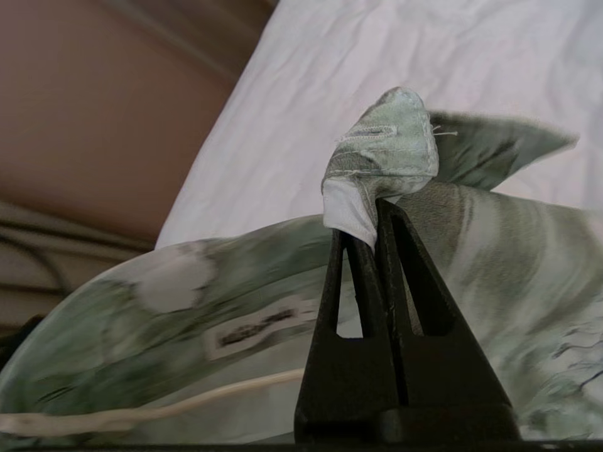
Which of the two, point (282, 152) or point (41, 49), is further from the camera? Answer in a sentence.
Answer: In terms of distance to the camera, between point (282, 152) and point (41, 49) the larger belongs to point (41, 49).
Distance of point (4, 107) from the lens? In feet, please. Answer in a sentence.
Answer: Looking through the camera, point (4, 107) is about 4.3 feet away.
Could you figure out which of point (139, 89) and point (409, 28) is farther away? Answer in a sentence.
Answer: Given point (139, 89) and point (409, 28), the farther one from the lens is point (139, 89).
